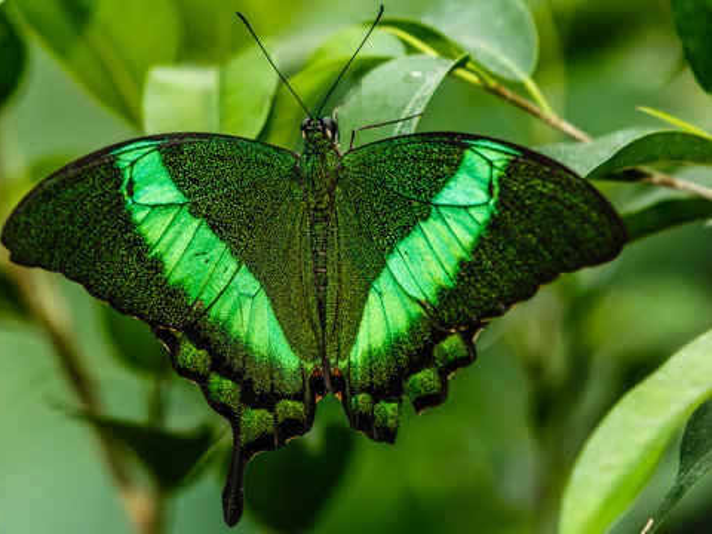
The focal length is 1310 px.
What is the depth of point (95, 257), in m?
0.183
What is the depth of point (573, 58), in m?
0.253
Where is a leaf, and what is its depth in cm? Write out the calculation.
Location: (159, 448)
Edges: (77, 416), (200, 463)
Span in pixels = √((200 - 77)² + (463 - 416)²) = 132 px
Actual span ≈ 2.0 cm
Distance = focal length · actual span / span in pixels = 1310 · 2.0 / 132 = 19.8 cm
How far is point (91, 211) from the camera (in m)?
0.183
